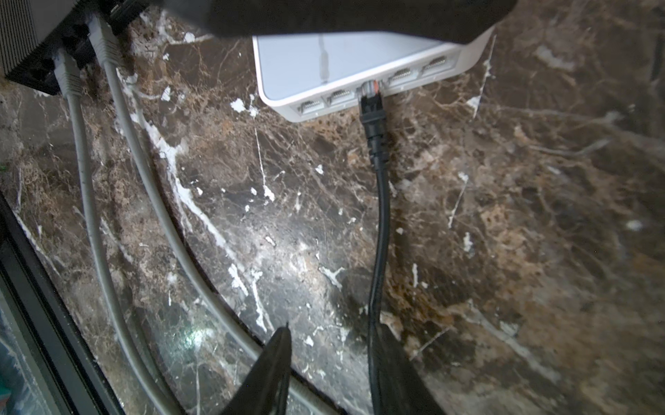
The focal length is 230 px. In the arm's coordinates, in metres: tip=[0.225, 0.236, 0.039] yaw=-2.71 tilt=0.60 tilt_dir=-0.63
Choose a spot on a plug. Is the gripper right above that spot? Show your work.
Plug: at (371, 102)
Going straight down, the gripper lands at: (347, 311)
Gap right in the image ≈ 0.017 m
Gap up in the image ≈ 0.094 m
Image right, in the arm's axes = (cos(yaw), sin(yaw)) = (cos(-2.71), sin(-2.71)) = (-0.908, -0.418)
Image up, in the arm's axes = (-sin(yaw), cos(yaw)) = (0.418, -0.908)
Move = gap right × image right + gap up × image up = 0.017 × (-0.908, -0.418) + 0.094 × (0.418, -0.908) = (0.024, -0.092) m
Target = tip + move = (0.225, 0.236) + (0.024, -0.092) = (0.249, 0.144) m
Length of the move = √(0.024² + (-0.092)²) = 0.095 m
Lined up (within 0.02 m)? 0.095 ≥ 0.02, so no
